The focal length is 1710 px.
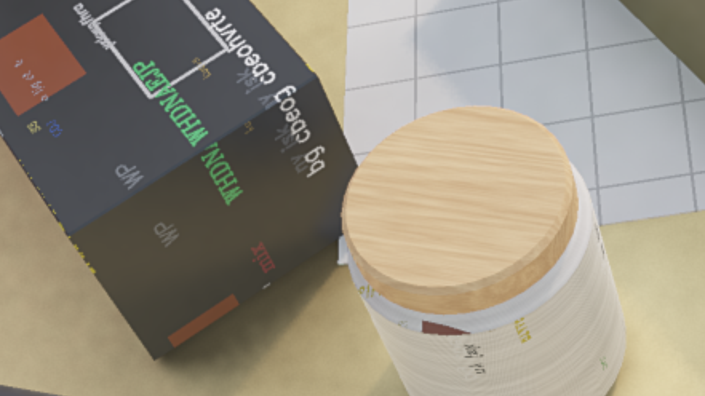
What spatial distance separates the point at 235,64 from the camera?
2.093 feet

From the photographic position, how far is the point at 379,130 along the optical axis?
2.340ft

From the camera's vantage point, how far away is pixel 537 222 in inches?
21.15

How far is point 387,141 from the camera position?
0.576 m

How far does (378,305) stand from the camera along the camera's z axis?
21.98 inches

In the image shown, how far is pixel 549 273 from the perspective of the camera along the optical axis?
0.543 m

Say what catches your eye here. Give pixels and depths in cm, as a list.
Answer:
- box (131, 85): 64.7 cm
- jar (485, 275): 53.0 cm
